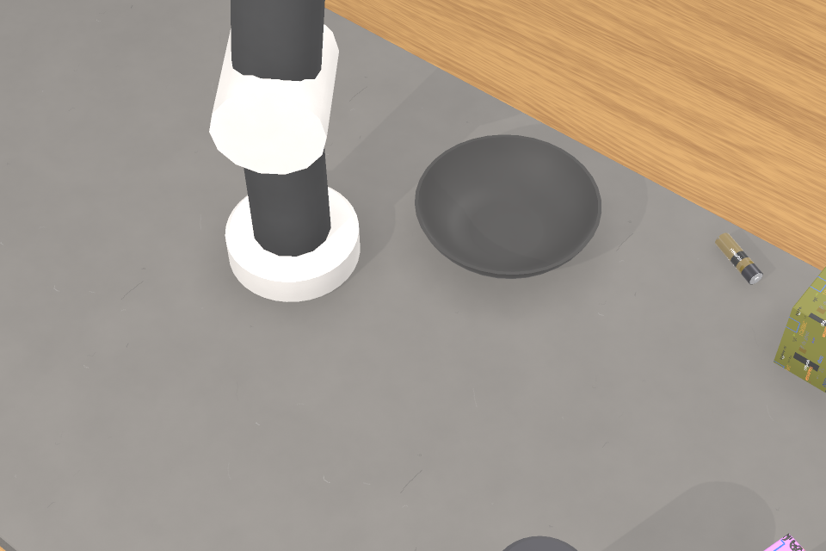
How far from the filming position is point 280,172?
1023 mm

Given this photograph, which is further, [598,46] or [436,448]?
[598,46]

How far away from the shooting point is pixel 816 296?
3.426 ft

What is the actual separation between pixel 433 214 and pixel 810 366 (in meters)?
0.338

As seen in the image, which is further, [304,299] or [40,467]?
[304,299]

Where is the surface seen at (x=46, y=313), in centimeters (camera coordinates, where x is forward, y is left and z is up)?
(113.2, 30.7, -3.2)

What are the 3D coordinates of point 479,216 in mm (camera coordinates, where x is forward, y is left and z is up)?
(1191, -59, 52)

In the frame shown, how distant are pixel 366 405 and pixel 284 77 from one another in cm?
27.2

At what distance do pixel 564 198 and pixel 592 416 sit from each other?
217 millimetres

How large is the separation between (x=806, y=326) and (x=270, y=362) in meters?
0.424

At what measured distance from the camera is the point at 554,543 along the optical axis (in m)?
0.863

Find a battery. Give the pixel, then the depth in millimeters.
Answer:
(738,258), 1148 millimeters

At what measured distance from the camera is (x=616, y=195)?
1.210m

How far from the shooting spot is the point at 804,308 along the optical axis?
40.83 inches

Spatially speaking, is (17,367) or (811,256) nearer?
(17,367)

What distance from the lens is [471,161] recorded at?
47.40 inches

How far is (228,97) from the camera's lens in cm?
96.6

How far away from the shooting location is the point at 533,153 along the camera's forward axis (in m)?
1.203
